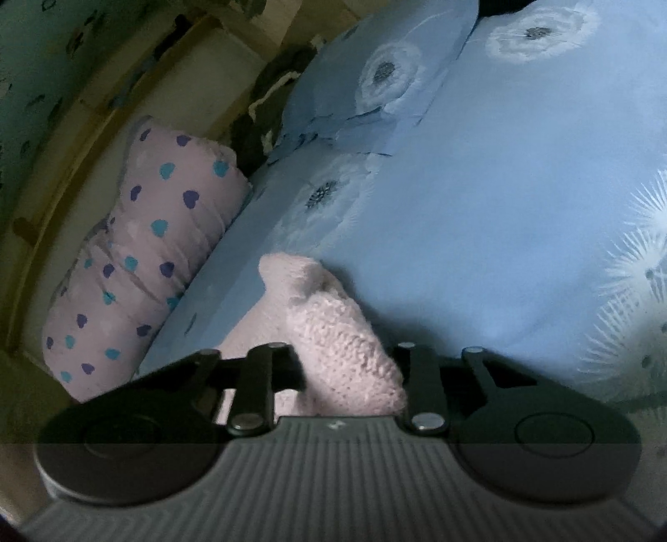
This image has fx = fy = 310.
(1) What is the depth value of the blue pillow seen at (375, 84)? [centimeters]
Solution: About 33.8 centimeters.
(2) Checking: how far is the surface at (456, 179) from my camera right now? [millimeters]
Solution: About 185 millimeters.
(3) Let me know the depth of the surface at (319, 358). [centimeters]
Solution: About 9.7 centimeters.
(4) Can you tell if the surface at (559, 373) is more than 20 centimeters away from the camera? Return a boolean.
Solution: False
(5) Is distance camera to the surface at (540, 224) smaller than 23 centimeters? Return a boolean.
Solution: True
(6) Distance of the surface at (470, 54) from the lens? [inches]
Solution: About 10.8 inches.
